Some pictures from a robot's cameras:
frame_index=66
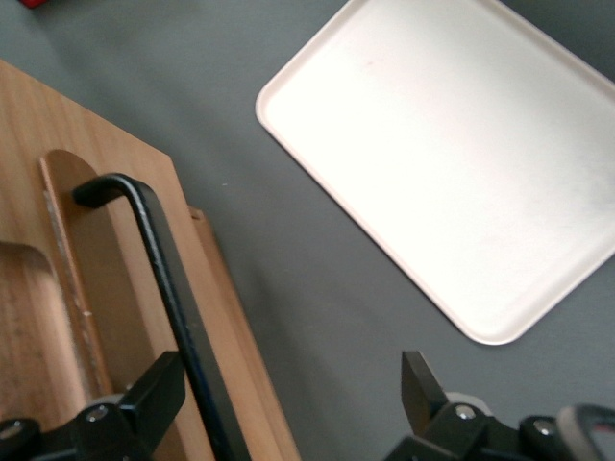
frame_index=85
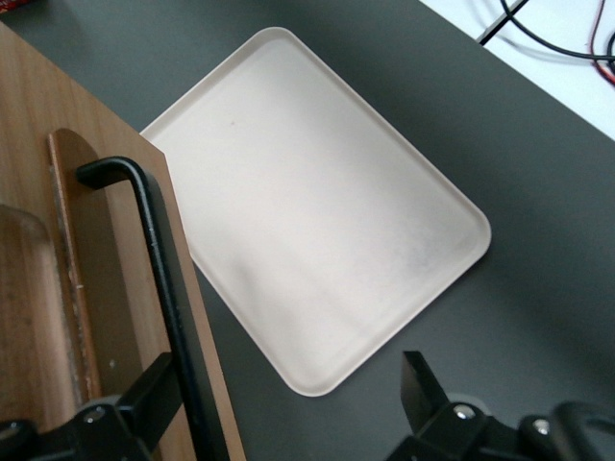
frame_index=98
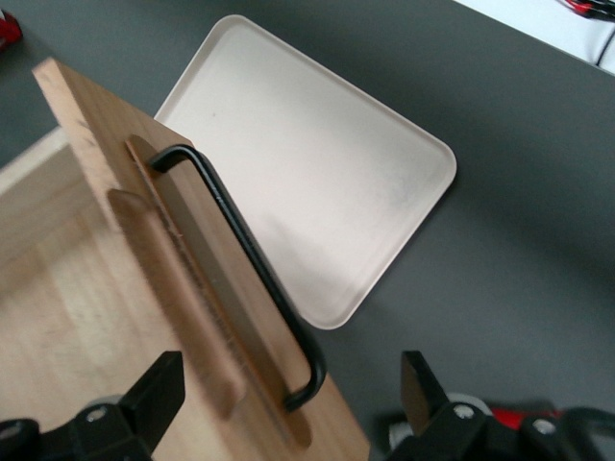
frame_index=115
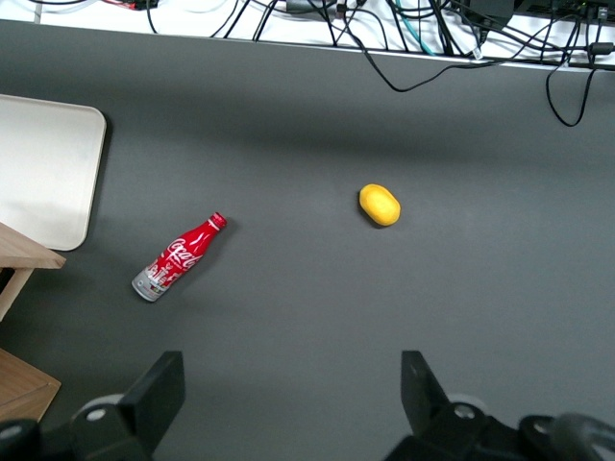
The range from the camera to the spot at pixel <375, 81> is 70.7 cm.
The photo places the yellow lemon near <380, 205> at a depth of 65.2 cm.
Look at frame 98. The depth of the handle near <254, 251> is 18.8 cm.
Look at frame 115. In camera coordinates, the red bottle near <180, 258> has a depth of 62.8 cm.
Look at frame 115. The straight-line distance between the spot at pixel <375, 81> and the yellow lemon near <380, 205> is 24.8 cm.
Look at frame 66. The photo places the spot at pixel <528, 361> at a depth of 35.6 cm.
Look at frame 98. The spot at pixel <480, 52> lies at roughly 43.7 cm from the camera.
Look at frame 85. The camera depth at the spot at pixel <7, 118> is 15.3 cm.
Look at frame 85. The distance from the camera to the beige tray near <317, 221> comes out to 42.2 cm.
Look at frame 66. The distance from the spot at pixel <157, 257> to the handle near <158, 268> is 0.6 cm.
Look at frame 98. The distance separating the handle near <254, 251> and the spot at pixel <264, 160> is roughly 32.2 cm.
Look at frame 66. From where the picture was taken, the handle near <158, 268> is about 16.2 cm away.
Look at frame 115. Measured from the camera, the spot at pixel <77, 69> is 69.7 cm away.
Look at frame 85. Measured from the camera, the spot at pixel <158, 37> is 50.2 cm away.
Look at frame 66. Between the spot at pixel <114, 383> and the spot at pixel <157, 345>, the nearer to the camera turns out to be the spot at pixel <114, 383>.
